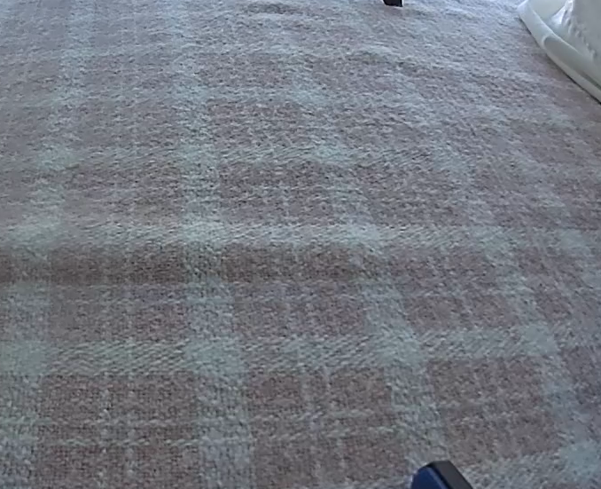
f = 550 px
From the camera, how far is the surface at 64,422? About 0.108 meters.
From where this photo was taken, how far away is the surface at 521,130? About 0.234 meters.
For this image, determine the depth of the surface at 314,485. About 0.110 meters.
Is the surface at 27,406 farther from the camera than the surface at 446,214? No.
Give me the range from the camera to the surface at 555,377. About 0.143 meters.
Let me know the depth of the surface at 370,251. About 0.161 meters.
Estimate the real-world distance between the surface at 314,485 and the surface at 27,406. About 0.067 meters.
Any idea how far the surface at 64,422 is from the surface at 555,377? About 0.132 meters.
